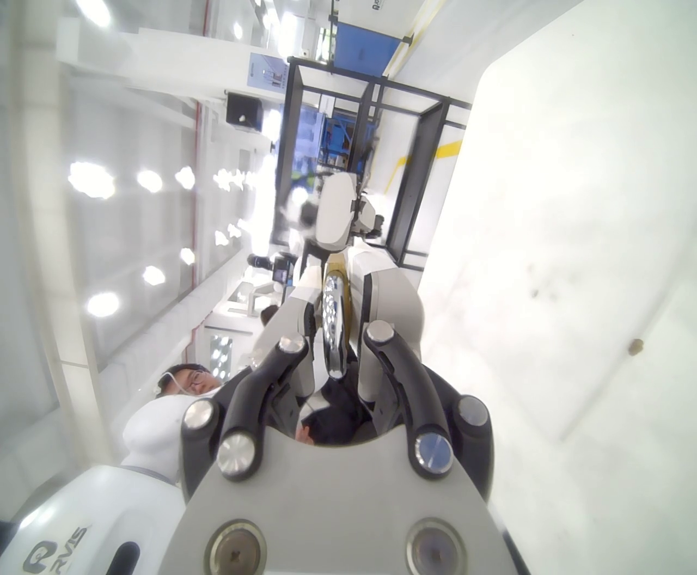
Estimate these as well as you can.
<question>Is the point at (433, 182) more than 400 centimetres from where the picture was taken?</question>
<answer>Nope.</answer>
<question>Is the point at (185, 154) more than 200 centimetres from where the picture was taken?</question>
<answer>Yep.</answer>
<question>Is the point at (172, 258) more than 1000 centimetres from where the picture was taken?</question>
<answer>Nope.</answer>
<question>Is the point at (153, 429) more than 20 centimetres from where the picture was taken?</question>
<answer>Yep.</answer>
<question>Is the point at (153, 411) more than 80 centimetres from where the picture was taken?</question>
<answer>Nope.</answer>
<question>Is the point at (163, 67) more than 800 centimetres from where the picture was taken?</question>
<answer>Nope.</answer>
